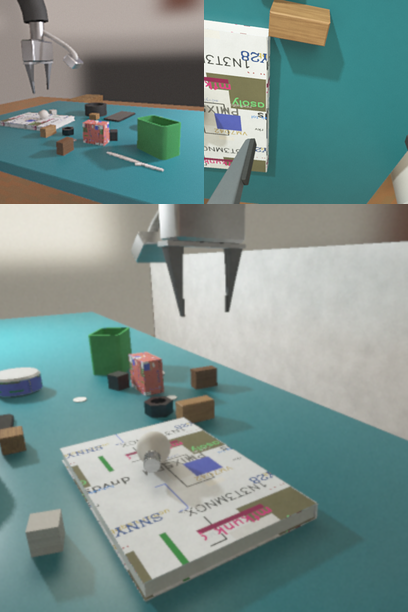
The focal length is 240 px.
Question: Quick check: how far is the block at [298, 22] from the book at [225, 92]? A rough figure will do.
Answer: 13cm

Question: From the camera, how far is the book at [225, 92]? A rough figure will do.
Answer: 29cm

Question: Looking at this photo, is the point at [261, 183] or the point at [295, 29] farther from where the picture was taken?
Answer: the point at [261, 183]

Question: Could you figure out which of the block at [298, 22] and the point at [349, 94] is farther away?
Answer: the point at [349, 94]

